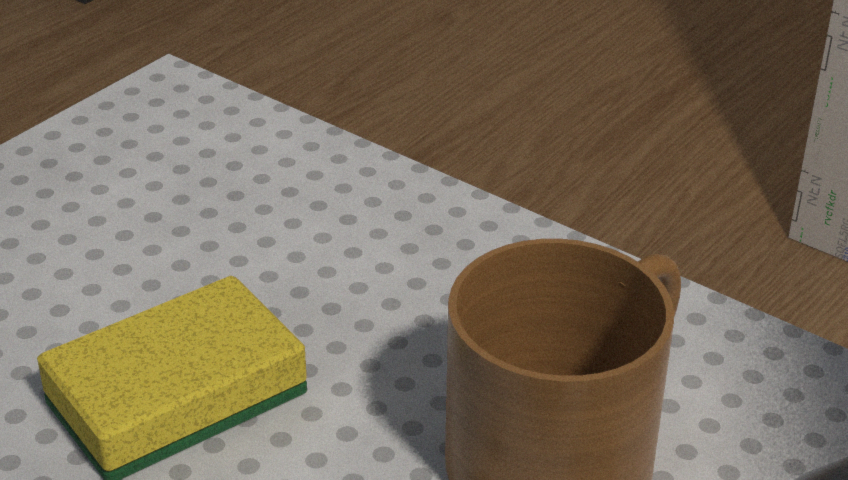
### Can you measure the surface at (542, 255) to the mug seen at (562, 334)? Answer in a sentence.
As the crow flies, the surface at (542, 255) to the mug seen at (562, 334) is 42 mm.

### how far away is the mug seen at (562, 334) from the camera in this shot
Answer in a sentence.
From the viewpoint of this photo, the mug seen at (562, 334) is 612 mm away.

### Depth estimate for the sponge seen at (172, 376), please. Answer in a sentence.
Relative to the camera, the sponge seen at (172, 376) sits at a depth of 602 mm.

### Checking: how far is the surface at (176, 431) from my camera right now? Answer in a sentence.
In this image, the depth of the surface at (176, 431) is roughly 596 mm.

### Please report the distance between the lens and the surface at (551, 280). Answer in a sentence.
The z-distance from the camera to the surface at (551, 280) is 596 mm.

### Which object, the surface at (202, 389) or the surface at (357, 169), has more distance to the camera? Answer in a sentence.
Comparing the surface at (357, 169) and the surface at (202, 389), the more distant object is the surface at (357, 169).

### need distance the sponge seen at (172, 376) to the surface at (176, 431)
Answer in a sentence.
The distance separating the sponge seen at (172, 376) and the surface at (176, 431) is roughly 22 mm.

### please estimate depth for the surface at (542, 255)
Answer in a sentence.
From the viewpoint of this photo, the surface at (542, 255) is 588 mm away.

